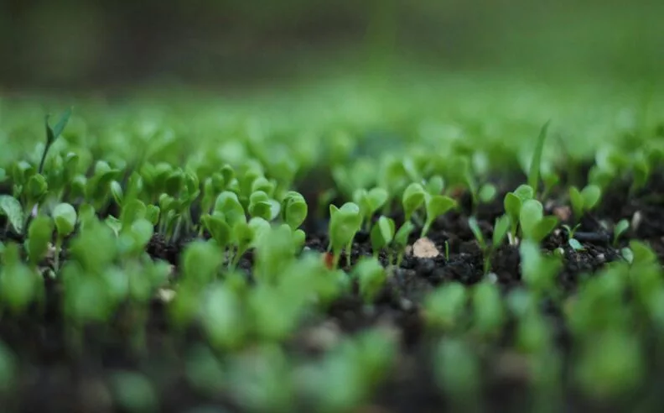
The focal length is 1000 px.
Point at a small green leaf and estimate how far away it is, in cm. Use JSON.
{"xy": [370, 277], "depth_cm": 29.3}
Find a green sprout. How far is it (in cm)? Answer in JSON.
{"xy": [537, 158], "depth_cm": 36.0}
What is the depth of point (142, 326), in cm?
27.5
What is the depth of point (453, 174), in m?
0.381
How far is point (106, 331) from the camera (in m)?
0.273
